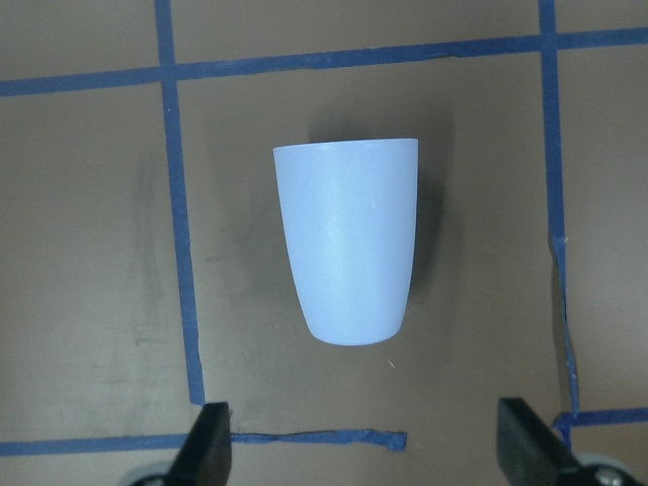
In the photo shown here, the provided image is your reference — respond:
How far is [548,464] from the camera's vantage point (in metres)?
0.112

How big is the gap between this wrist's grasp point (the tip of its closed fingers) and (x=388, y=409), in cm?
15.8

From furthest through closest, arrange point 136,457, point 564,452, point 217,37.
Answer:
1. point 136,457
2. point 217,37
3. point 564,452

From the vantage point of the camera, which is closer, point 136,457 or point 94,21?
point 94,21

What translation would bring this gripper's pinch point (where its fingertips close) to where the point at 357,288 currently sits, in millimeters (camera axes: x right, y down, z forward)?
(4, -36, 79)

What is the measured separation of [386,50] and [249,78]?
0.283 feet

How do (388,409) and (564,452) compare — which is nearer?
(564,452)

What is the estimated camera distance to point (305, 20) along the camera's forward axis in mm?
289

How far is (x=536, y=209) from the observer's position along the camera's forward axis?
11.59 inches

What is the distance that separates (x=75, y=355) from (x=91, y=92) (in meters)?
0.172

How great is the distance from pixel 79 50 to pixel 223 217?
13.8 centimetres

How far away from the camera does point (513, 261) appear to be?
0.298 meters

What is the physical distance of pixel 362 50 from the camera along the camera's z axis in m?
0.289

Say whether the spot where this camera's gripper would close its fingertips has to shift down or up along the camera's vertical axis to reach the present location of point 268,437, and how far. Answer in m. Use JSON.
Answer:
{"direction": "down", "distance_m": 0.070}

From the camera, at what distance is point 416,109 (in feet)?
0.957

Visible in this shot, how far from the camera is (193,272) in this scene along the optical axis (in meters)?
0.304

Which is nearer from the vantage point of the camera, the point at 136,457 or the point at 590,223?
the point at 590,223

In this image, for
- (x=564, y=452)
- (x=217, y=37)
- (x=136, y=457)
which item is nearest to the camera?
(x=564, y=452)

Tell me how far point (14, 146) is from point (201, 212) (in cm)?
12.8

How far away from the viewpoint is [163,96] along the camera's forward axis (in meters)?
0.295

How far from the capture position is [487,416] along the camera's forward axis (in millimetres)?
306

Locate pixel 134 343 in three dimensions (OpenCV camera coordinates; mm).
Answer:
(-126, 65, 309)

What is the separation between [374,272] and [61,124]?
0.728 ft

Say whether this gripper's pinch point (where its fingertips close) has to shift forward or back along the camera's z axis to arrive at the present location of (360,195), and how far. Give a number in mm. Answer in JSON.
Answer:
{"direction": "forward", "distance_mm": 68}

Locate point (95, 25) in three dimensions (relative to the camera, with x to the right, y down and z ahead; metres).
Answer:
(-0.144, -0.137, 0.293)

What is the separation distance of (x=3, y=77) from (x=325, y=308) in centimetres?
25.3

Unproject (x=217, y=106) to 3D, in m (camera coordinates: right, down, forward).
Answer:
(-0.068, -0.087, 0.295)
